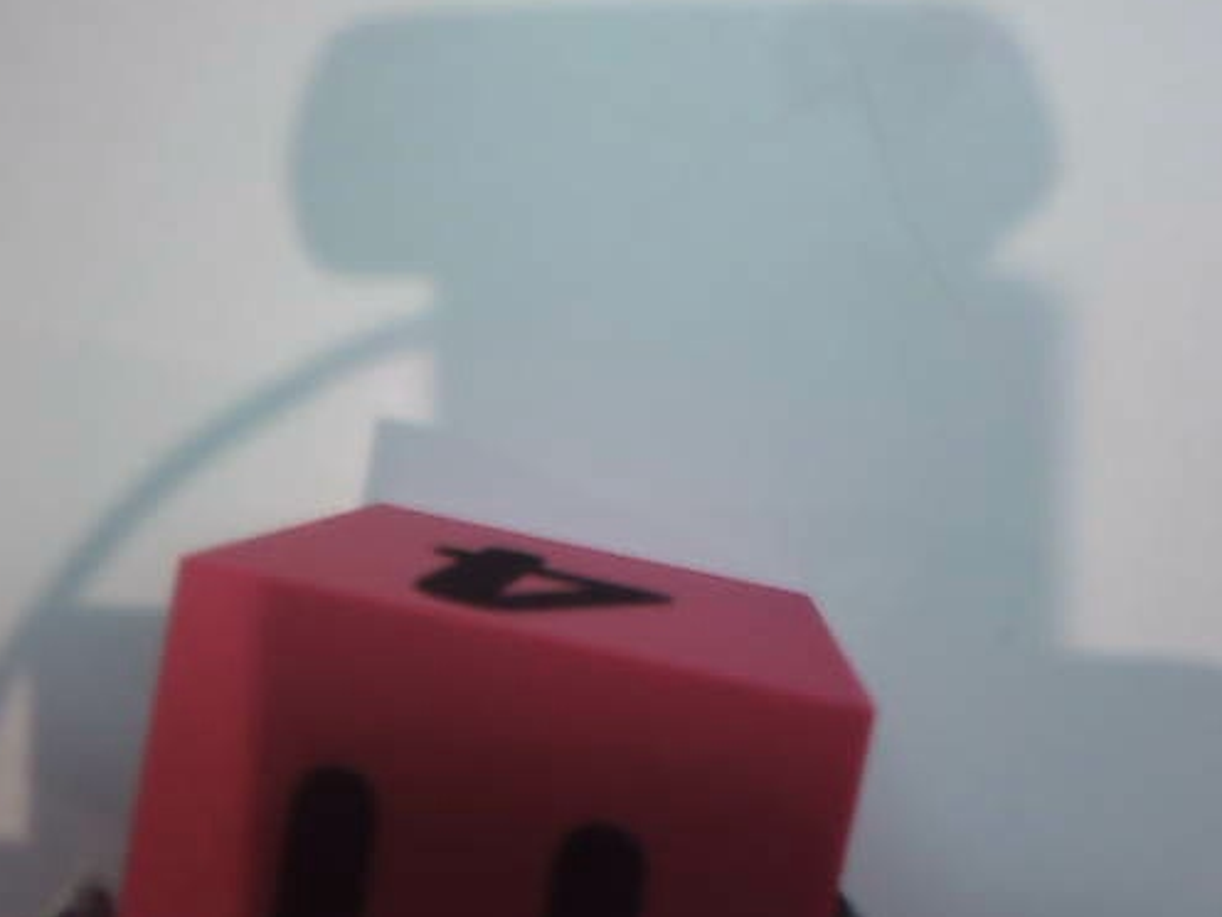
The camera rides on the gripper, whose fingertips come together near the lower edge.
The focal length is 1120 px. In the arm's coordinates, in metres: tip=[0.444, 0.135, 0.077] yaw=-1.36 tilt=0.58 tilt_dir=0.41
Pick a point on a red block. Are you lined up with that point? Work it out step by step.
Red block: at (498, 797)
Spot straight below the gripper: (461, 910)
Error right in the picture ≈ 0.006 m
Error up in the picture ≈ 0.013 m
Picture right, in the arm's axes = (cos(yaw), sin(yaw)) = (cos(-1.36), sin(-1.36)) = (0.209, -0.978)
Picture up, in the arm's axes = (-sin(yaw), cos(yaw)) = (0.978, 0.209)
Move = error right × picture right + error up × picture up = 0.006 × (0.209, -0.978) + 0.013 × (0.978, 0.209) = (0.014, -0.003) m
Target = tip + move = (0.444, 0.135) + (0.014, -0.003) = (0.458, 0.132) m
Distance to move = √(0.014² + (-0.003)²) = 0.014 m
Lined up (within 0.02 m)? 0.014 < 0.02, so yes
